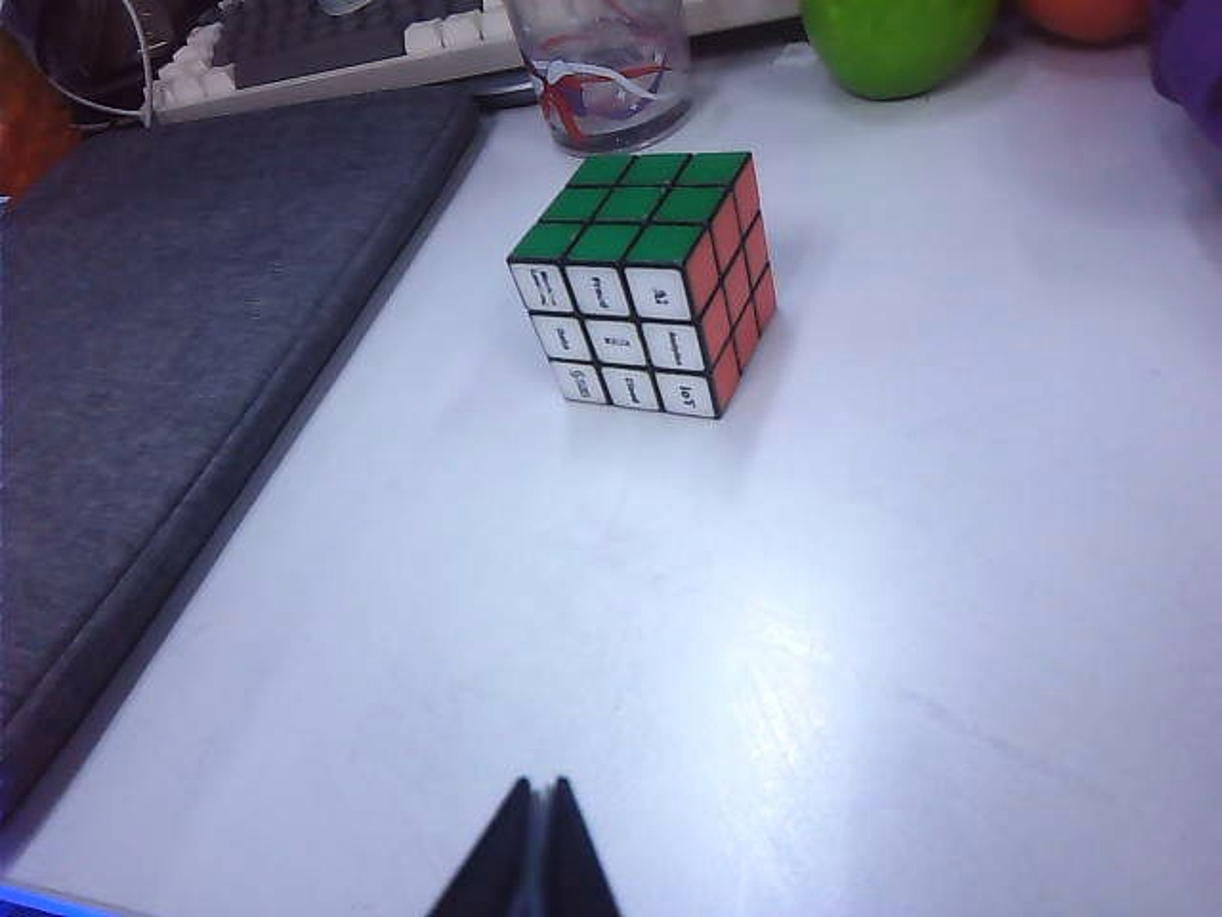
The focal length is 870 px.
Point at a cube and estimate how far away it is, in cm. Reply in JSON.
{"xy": [642, 268], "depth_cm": 23.3}
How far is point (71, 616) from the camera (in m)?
0.246
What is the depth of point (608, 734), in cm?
20.3
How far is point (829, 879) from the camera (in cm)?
17.0
